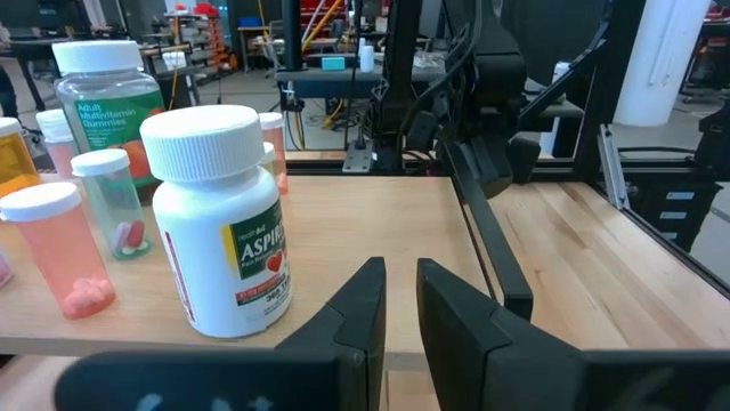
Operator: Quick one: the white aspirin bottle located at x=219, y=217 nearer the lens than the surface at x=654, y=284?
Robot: Yes.
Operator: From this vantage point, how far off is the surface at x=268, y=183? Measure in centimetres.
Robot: 15.4 cm.
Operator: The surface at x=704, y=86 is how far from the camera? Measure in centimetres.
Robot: 428.3 cm.
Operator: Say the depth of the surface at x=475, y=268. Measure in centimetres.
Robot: 20.7 cm.
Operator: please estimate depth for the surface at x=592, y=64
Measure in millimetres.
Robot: 585 mm.
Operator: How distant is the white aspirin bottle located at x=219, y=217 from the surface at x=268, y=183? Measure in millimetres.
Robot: 26 mm.
